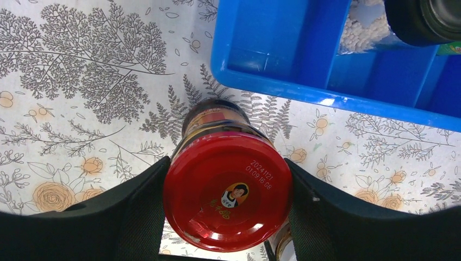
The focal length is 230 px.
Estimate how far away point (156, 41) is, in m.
0.213
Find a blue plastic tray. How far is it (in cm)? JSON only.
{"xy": [275, 59], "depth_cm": 22.8}
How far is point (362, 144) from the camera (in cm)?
27.2
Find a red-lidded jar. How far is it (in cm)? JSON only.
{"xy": [228, 193], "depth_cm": 11.3}
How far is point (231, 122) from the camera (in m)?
0.135
